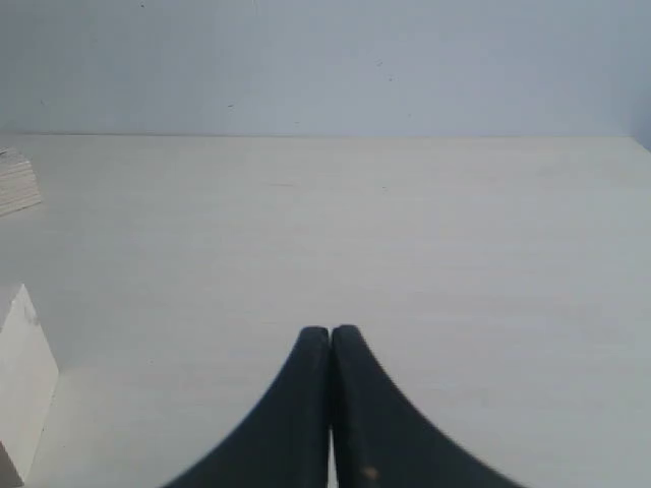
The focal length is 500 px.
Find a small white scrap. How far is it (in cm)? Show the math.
Pixel: (18, 188)
Edges: (20, 154), (20, 208)
Size in pixels = 208 - 154 = 54 px
Real size ≈ 5.6 cm
Distance from the camera = focal length * real size / size in pixels = 500 * 5.6 / 54 = 51.9 cm
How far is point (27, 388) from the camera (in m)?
0.289
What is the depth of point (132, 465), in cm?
28.5
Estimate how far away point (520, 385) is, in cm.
33.7
